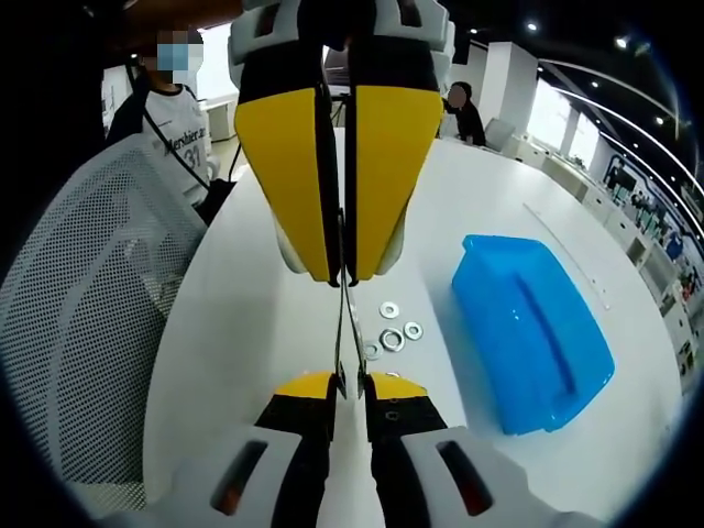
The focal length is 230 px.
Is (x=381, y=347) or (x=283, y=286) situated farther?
(x=283, y=286)

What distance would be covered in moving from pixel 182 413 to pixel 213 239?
188mm

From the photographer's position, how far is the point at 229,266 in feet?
0.67

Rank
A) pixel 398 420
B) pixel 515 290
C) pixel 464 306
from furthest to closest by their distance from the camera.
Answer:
pixel 515 290, pixel 464 306, pixel 398 420

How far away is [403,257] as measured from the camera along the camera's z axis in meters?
0.23

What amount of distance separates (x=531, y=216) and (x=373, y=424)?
48.4 cm

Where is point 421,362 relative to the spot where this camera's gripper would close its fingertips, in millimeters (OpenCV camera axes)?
(44, 6, 29)

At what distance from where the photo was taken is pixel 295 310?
0.582 ft

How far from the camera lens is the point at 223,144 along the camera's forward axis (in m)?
2.92

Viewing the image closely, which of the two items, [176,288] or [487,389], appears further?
[176,288]

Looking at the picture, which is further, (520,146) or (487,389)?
(520,146)

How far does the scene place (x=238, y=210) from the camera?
0.27 metres

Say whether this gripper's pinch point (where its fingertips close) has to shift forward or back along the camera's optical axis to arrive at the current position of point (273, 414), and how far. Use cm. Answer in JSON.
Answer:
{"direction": "back", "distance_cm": 6.2}

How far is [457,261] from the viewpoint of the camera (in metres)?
0.24

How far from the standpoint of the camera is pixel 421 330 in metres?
0.17

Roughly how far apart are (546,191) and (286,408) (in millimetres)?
841

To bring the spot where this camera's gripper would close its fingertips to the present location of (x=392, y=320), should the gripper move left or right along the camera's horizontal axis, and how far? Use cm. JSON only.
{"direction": "right", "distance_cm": 2.5}

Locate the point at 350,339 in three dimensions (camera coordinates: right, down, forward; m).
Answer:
(-0.003, 0.051, 0.164)

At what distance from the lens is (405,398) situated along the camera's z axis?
0.08 m

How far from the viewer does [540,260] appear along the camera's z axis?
0.638 feet

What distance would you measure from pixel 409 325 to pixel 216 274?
180 mm

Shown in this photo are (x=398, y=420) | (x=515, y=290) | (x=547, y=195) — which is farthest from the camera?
(x=547, y=195)

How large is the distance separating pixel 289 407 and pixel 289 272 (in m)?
0.15

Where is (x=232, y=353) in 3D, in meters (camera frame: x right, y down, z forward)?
(-0.088, 0.061, 0.144)

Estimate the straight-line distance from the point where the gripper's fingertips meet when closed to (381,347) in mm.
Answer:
39

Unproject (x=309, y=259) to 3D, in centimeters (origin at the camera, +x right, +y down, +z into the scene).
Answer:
(-1.1, -0.2, 5.3)

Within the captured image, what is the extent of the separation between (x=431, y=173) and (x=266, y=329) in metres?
0.41
